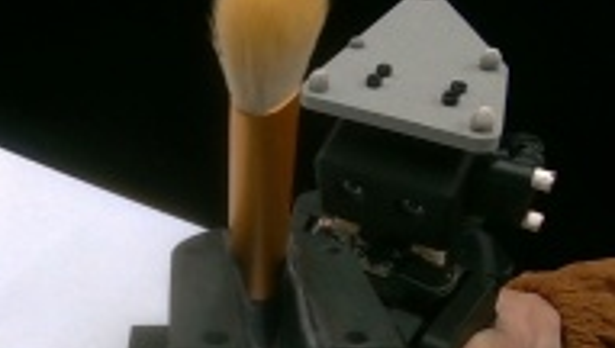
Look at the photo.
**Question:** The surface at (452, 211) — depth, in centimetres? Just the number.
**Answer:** 20.4

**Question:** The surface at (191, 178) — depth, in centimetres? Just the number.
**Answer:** 116.7

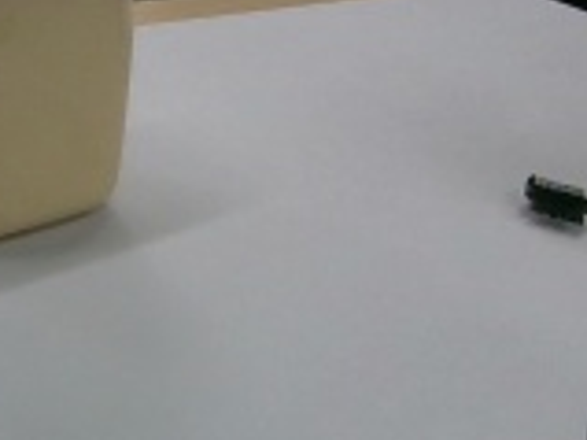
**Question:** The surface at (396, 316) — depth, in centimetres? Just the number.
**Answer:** 30.1

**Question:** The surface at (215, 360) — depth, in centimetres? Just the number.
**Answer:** 25.9

